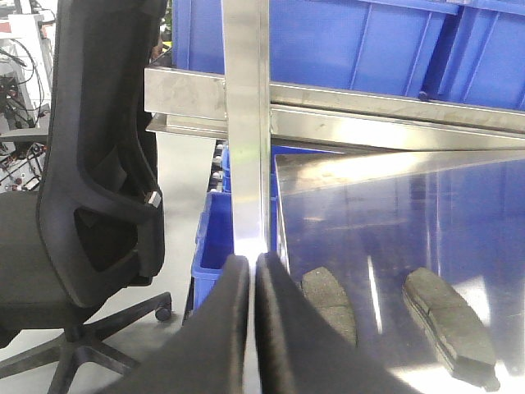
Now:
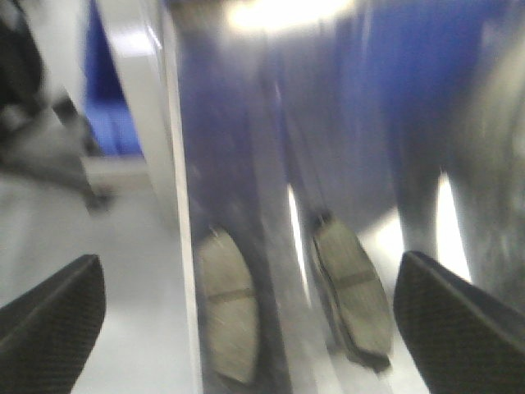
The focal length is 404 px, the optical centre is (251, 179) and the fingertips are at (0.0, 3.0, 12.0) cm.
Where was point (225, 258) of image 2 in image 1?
[324, 282]
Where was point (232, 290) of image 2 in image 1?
[331, 303]
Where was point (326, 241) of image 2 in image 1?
[415, 281]
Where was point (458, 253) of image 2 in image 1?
out of view
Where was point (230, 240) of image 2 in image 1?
[327, 272]
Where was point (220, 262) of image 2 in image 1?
[319, 284]
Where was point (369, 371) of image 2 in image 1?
[475, 385]
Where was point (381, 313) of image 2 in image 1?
[478, 331]
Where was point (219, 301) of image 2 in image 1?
[321, 309]
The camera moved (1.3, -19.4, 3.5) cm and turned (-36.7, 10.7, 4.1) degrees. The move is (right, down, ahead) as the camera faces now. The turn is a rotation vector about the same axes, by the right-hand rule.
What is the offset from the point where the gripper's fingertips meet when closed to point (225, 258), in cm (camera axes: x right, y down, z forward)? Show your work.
In image 1: (324, 282)
Lens distortion: small
Without the rotation = (324, 282) rotated by (36.7, -10.7, -4.1) degrees = (244, 9)
Shift in y = 9 - 258 = -249 px
Pixels from centre = 9 - 179 = -170 px
Depth = (focal length * move down - pixels from centre * move ahead) / shift = (404 * (-19.4) - (-170) * 3.5) / (-249) = (-7837.6 - (-595)) / (-249) = -7242.6 / (-249) = 29.1 cm
Right of the camera = (x - centre x) * depth / focal length = (225 - 251) * 29.1 / 404 = -1.9 cm
Down from the camera = (y - centre y) * depth / focal length = (258 - 179) * 29.1 / 404 = 5.7 cm
From the fingertips = (right, down, depth) - fingertips = (-1.9, 5.7, 29.1) - (0.0, 3.0, 12.0) = (-1.9, 2.7, 17.1) cm
Between the fingers? no
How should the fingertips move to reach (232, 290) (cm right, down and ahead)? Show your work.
In image 1: (331, 303)
Lens distortion: small
Without the rotation = (331, 303) rotated by (36.7, -10.7, -4.1) degrees = (252, 31)
Shift in y = 31 - 290 = -259 px
Pixels from centre = 31 - 179 = -148 px
Depth = (focal length * move down - pixels from centre * move ahead) / shift = (404 * (-19.4) - (-148) * 3.5) / (-259) = (-7837.6 - (-518)) / (-259) = -7319.6 / (-259) = 28.3 cm
Right of the camera = (x - centre x) * depth / focal length = (232 - 251) * 28.3 / 404 = -1.3 cm
Down from the camera = (y - centre y) * depth / focal length = (290 - 179) * 28.3 / 404 = 7.8 cm
From the fingertips = (right, down, depth) - fingertips = (-1.3, 7.8, 28.3) - (0.0, 3.0, 12.0) = (-1.3, 4.8, 16.3) cm
Between the fingers? no
